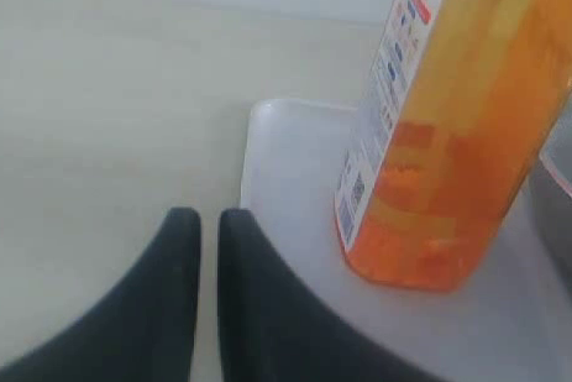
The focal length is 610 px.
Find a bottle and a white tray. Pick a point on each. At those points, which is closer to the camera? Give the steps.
Bottle: at (502, 8), depth ≈ 23.4 cm
White tray: at (505, 336), depth ≈ 34.2 cm
Compare the depths: 23.4 < 34.2
Closer to the camera: bottle
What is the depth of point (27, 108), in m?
0.478
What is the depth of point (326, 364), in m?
0.064
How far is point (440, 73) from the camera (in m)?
0.264
